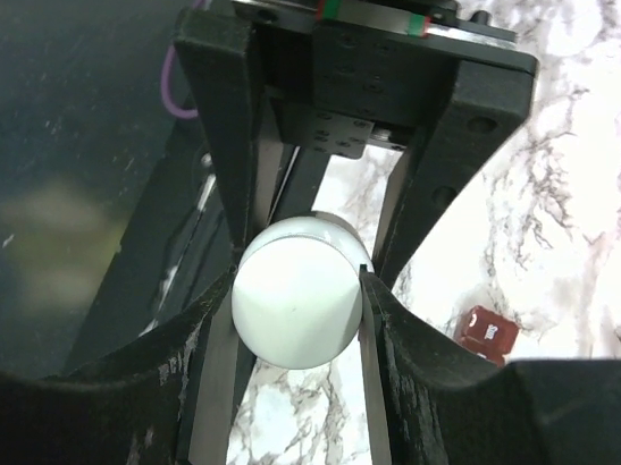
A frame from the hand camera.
> Along the viewing direction, how far away is the point at x=385, y=175, in centimeters?
42.1 centimetres
> Give me the range from the camera to the point at x=226, y=18. (in centimeters)
11.7 centimetres
> If you stretched a string from the point at x=52, y=37 straight to the point at x=592, y=57, how long would it be, in centimeters?
57.4 centimetres
> Let me know the depth of the point at x=592, y=57. (in centimeters)
43.9 centimetres
> camera to the point at x=287, y=70 distance pls
(in centimeters)
14.8 centimetres
> Find which of the point at x=52, y=37 and the point at x=538, y=341 lies farther from the camera.
the point at x=52, y=37
> Estimate the distance between the camera and the point at x=539, y=5. (in centimeters)
46.0 centimetres
> How far is the point at x=385, y=175 away from the point at x=287, y=70, in centimeters?
28.4 centimetres
